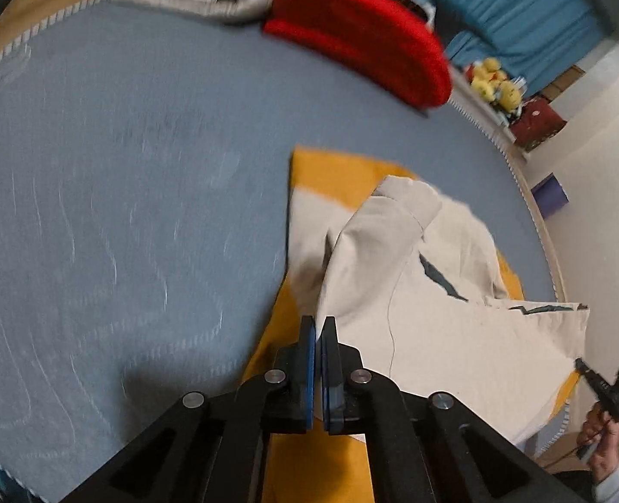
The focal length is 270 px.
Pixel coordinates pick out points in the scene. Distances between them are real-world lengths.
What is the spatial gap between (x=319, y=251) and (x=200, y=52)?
0.44 m

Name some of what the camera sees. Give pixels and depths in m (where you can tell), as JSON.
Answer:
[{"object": "cream wall", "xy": [614, 184]}, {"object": "grey-blue sheet", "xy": [127, 176], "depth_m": 0.219}, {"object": "cream-and-yellow garment", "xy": [428, 305]}, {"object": "grey-blue bed", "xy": [127, 219], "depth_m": 0.204}, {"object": "teal curtain", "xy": [515, 7]}]

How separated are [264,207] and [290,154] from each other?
0.332 feet

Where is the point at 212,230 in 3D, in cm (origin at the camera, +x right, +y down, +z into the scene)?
(-9.3, -2.0, 24.2)

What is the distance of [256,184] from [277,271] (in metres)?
0.10

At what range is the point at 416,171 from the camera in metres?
0.49

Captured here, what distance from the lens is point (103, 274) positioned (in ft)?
0.58

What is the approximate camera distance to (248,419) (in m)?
0.06

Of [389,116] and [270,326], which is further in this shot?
[389,116]

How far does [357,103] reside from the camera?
20.28 inches

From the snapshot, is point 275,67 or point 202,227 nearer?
point 202,227

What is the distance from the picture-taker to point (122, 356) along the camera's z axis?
0.16 metres

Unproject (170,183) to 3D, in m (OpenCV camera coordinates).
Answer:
(-0.142, -0.069, 0.240)

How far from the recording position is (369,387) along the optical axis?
0.07m

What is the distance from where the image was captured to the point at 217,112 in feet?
1.02

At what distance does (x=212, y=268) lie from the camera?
0.23m

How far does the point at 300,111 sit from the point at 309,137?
65 millimetres

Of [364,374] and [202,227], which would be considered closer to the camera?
[364,374]
